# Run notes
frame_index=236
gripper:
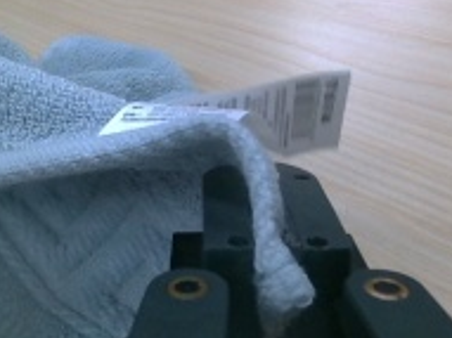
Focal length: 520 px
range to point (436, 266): 19 centimetres
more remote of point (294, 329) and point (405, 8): point (405, 8)
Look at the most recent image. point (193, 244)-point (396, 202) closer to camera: point (193, 244)
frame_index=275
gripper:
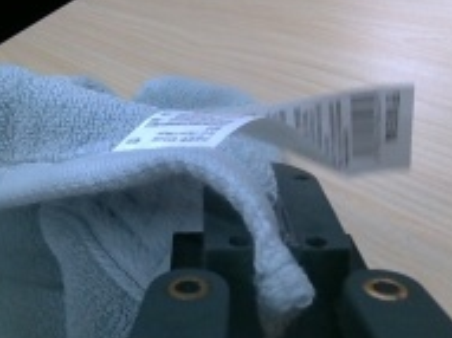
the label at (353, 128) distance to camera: 19 centimetres
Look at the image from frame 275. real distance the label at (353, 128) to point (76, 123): 10 centimetres
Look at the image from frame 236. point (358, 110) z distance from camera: 25 centimetres
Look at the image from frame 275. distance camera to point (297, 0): 43 centimetres
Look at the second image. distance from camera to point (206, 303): 7 centimetres
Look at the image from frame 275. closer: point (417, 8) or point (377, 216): point (377, 216)
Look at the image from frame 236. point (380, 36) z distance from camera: 29 centimetres
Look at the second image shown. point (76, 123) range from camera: 13 centimetres
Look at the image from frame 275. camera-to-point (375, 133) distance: 19 centimetres
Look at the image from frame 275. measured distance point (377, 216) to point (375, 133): 6 centimetres
